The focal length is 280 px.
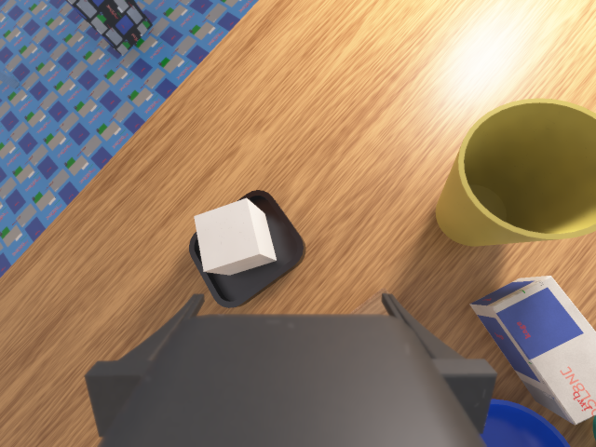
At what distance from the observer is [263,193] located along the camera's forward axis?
28.7cm

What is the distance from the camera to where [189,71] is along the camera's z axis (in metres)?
1.372

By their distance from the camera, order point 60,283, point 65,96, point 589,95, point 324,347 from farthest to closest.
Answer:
point 65,96 > point 60,283 > point 589,95 > point 324,347

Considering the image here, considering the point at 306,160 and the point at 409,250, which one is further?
the point at 306,160

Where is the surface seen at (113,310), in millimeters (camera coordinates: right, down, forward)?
(-200, 94, 305)

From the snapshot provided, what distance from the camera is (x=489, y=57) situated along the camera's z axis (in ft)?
0.941

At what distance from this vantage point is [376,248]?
0.265 metres

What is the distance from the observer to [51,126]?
147.5 cm

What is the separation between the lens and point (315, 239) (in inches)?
10.98

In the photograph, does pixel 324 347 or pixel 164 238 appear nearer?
pixel 324 347

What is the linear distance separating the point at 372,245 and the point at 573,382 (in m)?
0.158

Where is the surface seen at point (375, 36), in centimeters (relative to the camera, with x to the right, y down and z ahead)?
(8.8, -21.1, 32.0)

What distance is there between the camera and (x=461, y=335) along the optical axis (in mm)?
235

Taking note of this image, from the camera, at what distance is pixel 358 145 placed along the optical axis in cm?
29.3

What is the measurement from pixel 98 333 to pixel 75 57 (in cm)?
192.2

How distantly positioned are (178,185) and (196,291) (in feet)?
0.407

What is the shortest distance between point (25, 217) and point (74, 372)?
1528mm
